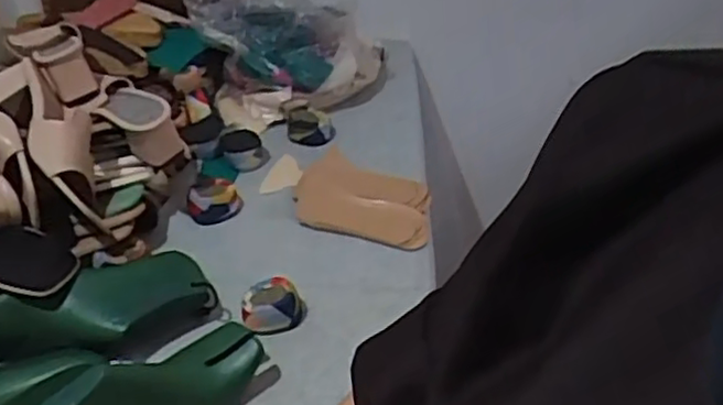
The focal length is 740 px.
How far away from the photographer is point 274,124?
1.026 meters

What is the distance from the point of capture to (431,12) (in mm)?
1199

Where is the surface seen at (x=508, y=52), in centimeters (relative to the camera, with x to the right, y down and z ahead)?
(27.0, -27.6, 135.7)

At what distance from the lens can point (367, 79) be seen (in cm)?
104.2

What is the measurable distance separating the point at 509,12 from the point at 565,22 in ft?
0.347

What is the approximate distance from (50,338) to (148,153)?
0.245 meters

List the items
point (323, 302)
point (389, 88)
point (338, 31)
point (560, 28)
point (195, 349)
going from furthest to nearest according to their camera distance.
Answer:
point (560, 28) → point (389, 88) → point (338, 31) → point (323, 302) → point (195, 349)

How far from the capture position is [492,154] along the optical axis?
1438mm

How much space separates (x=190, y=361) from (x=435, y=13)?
74.8 centimetres

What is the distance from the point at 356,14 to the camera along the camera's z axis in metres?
1.032

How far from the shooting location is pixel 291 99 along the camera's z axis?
3.337ft

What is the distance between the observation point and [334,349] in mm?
743

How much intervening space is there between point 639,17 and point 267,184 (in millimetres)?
653

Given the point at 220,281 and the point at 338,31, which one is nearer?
the point at 220,281

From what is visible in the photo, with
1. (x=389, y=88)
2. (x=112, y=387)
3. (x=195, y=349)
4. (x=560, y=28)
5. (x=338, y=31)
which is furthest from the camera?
(x=560, y=28)

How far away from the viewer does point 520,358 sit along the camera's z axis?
0.983 ft

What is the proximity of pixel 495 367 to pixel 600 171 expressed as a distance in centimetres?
9.7

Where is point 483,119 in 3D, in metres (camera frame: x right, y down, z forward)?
(0.229, -0.156, 1.388)

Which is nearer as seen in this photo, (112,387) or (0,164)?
(112,387)

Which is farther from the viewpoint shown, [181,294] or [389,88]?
[389,88]

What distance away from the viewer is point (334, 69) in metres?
1.021

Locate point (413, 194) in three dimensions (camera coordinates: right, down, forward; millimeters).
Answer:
(63, -10, 894)

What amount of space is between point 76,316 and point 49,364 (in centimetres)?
5.8
